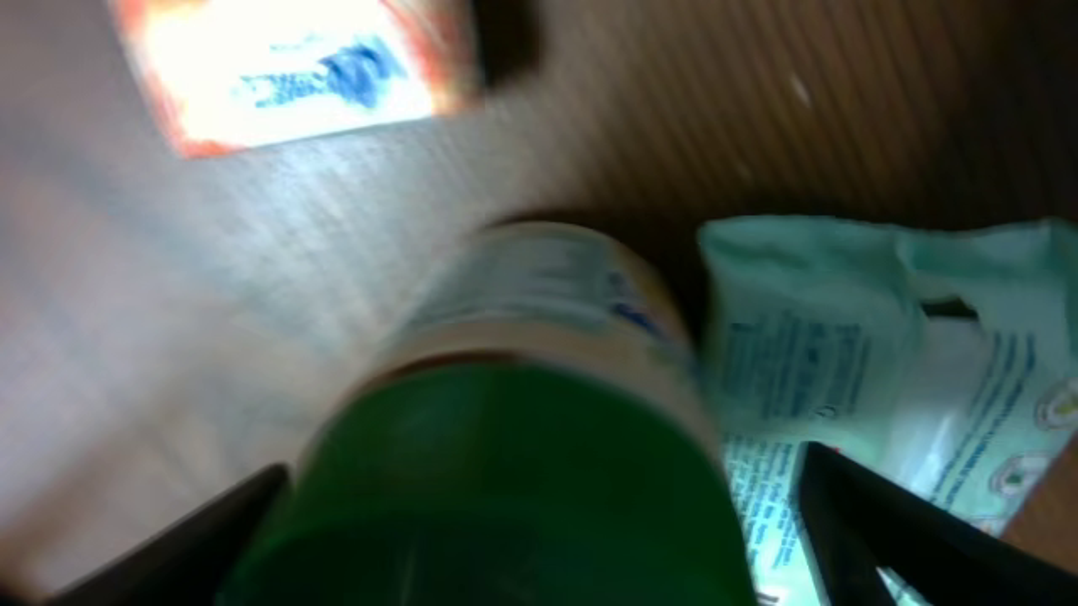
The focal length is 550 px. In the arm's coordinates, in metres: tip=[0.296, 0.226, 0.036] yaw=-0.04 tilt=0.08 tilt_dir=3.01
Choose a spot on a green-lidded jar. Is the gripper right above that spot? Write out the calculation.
Green-lidded jar: at (504, 455)
Going straight down, the gripper lands at: (550, 357)
Error right in the picture: about -0.001 m
Error up in the picture: about 0.031 m (measured parallel to the ground, though from here the point appears below the landing spot)
Picture right, in the arm's axes = (cos(yaw), sin(yaw)) = (cos(-0.04), sin(-0.04)) = (0.999, -0.040)
Picture up, in the arm's axes = (-sin(yaw), cos(yaw)) = (0.040, 0.999)
Move = error right * picture right + error up * picture up = -0.001 * (0.999, -0.040) + 0.031 * (0.040, 0.999) = (0.000, 0.031) m
Target = tip + move = (0.296, 0.226) + (0.000, 0.031) = (0.296, 0.257) m
Distance to move = sqrt(0.000^2 + 0.031^2) = 0.031 m
Lined up (within 0.02 m)? 0.031 >= 0.02, so no
